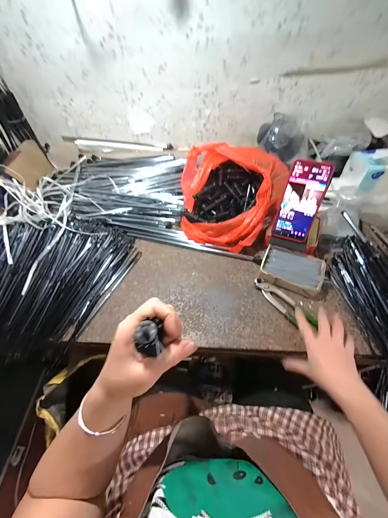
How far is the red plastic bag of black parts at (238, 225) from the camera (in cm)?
55.8
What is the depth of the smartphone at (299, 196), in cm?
46.4
